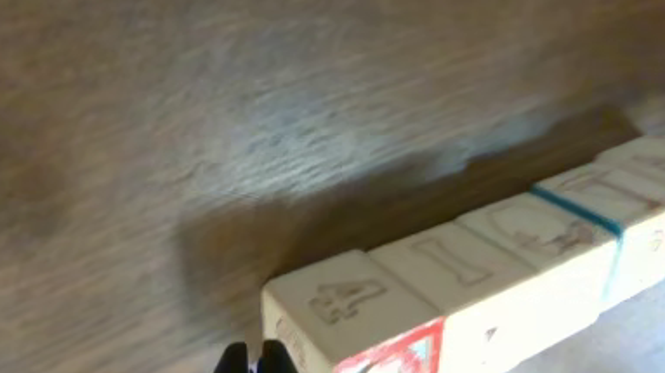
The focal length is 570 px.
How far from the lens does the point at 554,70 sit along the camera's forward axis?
0.163 metres

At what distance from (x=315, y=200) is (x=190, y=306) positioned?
0.037m

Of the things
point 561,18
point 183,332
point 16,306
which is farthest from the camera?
point 561,18

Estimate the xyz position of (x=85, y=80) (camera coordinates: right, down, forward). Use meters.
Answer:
(-0.043, -0.018, 0.092)

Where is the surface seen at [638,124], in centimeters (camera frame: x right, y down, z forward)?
(10.0, -2.1, 19.9)

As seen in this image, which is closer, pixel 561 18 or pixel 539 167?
pixel 561 18

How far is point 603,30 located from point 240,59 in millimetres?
113

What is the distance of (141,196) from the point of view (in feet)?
0.351

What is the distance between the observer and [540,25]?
0.498 ft

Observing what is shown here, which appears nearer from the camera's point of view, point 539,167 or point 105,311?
point 105,311

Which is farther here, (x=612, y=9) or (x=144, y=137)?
(x=612, y=9)

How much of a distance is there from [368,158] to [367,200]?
1.1cm

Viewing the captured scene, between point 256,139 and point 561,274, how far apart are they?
8.4 centimetres

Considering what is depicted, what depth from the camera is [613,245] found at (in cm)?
15.6

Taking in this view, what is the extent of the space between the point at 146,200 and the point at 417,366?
2.70 inches

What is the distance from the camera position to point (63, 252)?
10.2 centimetres

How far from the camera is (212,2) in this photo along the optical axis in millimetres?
100

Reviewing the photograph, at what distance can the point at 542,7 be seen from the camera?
0.491ft

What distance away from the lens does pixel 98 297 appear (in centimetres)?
11.0

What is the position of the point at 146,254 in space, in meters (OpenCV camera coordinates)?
(-0.038, 0.014, 0.113)

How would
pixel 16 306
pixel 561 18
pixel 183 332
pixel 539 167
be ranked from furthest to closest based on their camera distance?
pixel 539 167 → pixel 561 18 → pixel 183 332 → pixel 16 306

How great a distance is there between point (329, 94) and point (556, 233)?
2.98 inches

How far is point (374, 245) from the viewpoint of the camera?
0.151 metres
